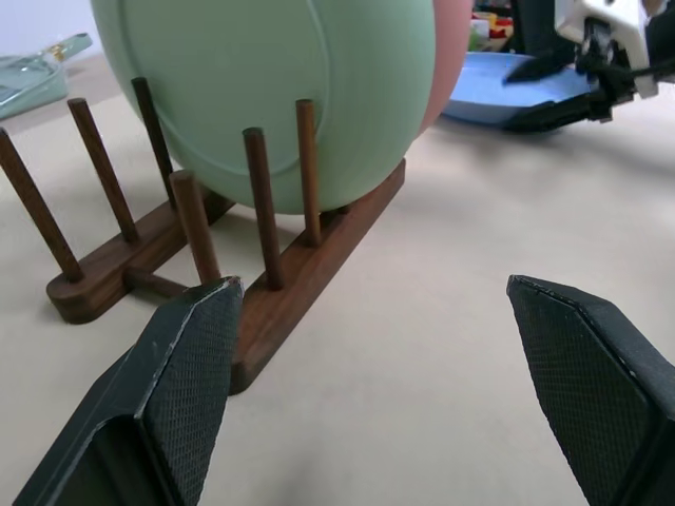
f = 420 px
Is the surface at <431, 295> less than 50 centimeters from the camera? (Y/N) Y
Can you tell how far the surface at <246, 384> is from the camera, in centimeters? 17.7 centimeters
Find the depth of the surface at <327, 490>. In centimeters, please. 14.4 centimeters
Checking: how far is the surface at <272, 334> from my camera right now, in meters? 0.188 meters
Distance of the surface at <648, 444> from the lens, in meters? 0.059 meters
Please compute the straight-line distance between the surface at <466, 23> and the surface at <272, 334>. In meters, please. 0.188 meters
